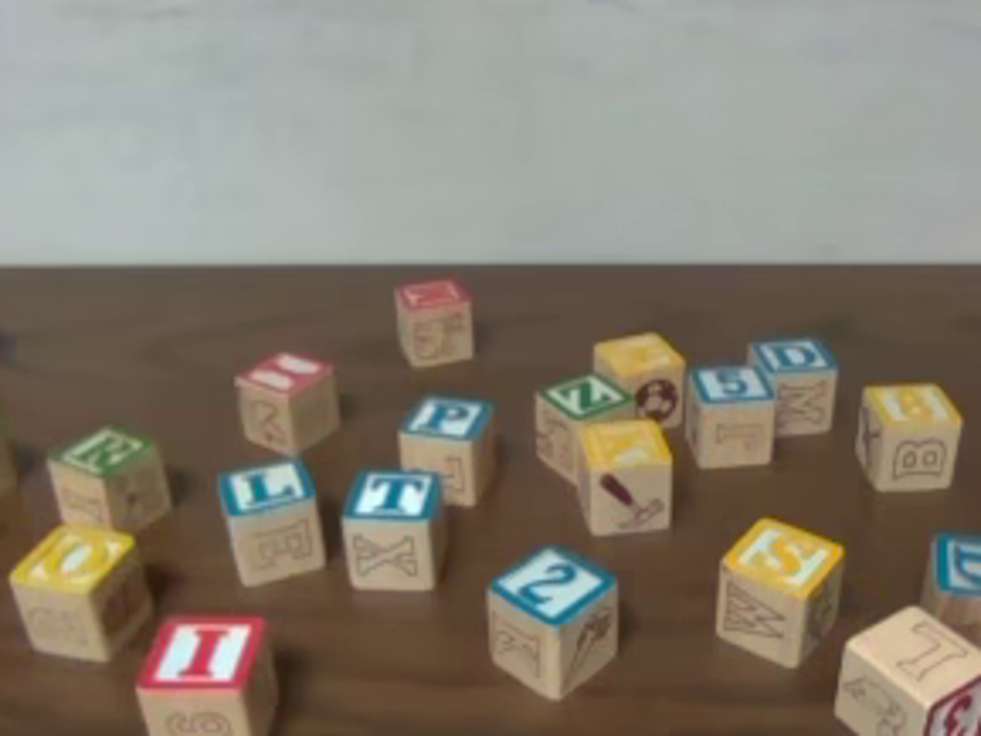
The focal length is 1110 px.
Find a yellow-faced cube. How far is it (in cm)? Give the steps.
Position in the image: (911, 418)
Endpoints: (909, 384), (909, 490)
Size in the image = 490 - 384 = 106 px
Real size ≈ 4.1 cm
Depth = focal length · real size / size in the image = 1110 · 4.1 / 106 = 42.9 cm
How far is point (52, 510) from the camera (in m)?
0.428
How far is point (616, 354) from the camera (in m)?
0.466
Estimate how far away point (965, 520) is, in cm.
41.5
